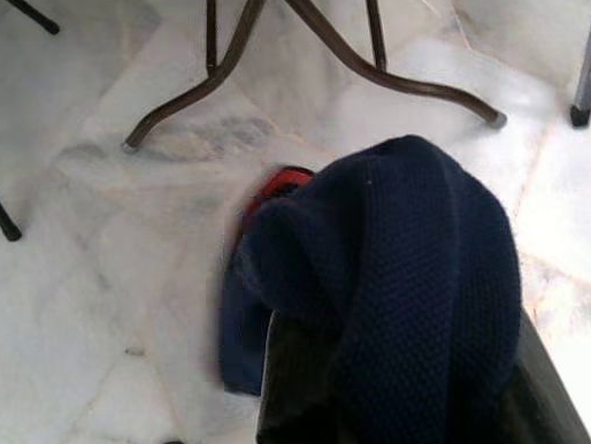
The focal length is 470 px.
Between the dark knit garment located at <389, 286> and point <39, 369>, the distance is 81 cm.
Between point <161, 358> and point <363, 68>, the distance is 51 cm.
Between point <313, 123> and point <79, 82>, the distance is 45 cm.
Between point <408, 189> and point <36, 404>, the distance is 81 cm.
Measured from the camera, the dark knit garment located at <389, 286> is 5 cm away.
